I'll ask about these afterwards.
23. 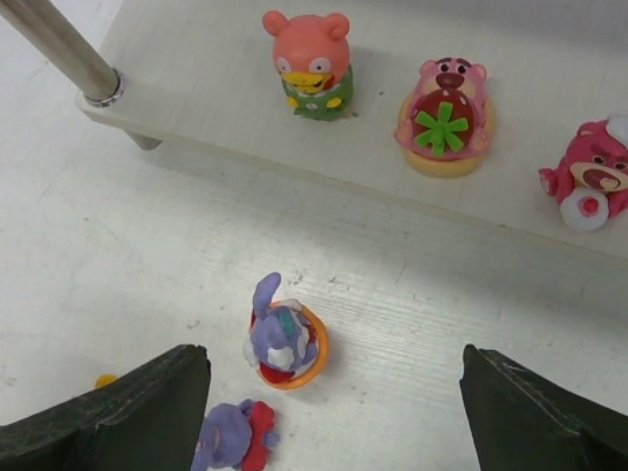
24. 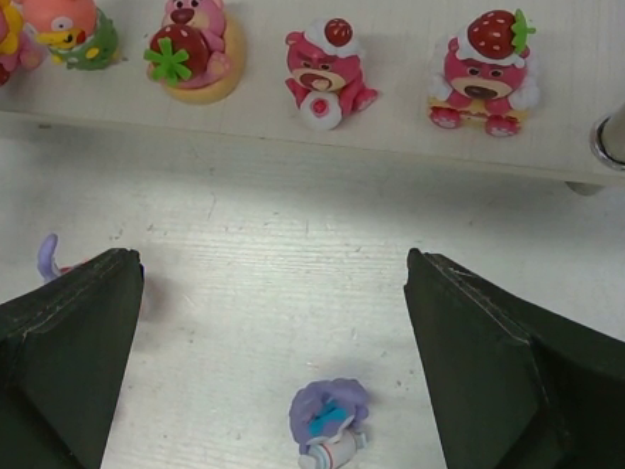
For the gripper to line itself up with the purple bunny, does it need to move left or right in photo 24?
right
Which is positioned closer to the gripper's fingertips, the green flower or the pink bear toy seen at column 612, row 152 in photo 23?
the green flower
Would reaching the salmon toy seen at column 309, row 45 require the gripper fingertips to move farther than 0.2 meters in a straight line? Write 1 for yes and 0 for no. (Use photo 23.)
0
